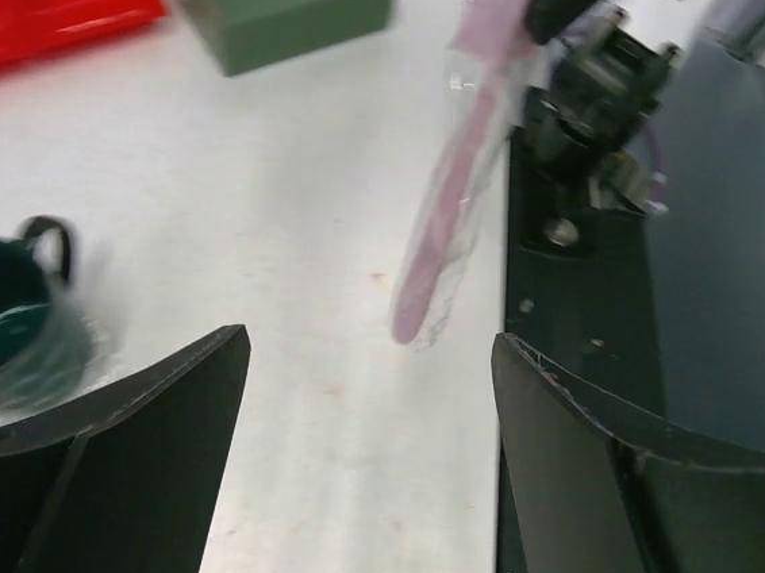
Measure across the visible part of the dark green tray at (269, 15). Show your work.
Actual size ≈ 19.7 cm
Edges: (188, 13), (388, 13)
Apparent size = 388 - 188 = 200 px
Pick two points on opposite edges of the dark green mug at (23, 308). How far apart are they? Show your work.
Actual size ≈ 10.6 cm
Edges: (23, 226), (23, 404)
Apparent size = 404 - 226 = 178 px
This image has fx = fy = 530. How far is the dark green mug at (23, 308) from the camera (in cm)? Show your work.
Distance from the camera = focal length · actual size / apparent size = 530 · 10.6 / 178 = 31.6 cm
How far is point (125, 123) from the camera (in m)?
0.461
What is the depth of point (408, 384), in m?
0.398
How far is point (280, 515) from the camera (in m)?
0.343
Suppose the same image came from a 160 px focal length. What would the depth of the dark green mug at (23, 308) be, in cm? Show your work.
Distance from the camera = focal length · actual size / apparent size = 160 · 10.6 / 178 = 9.5 cm
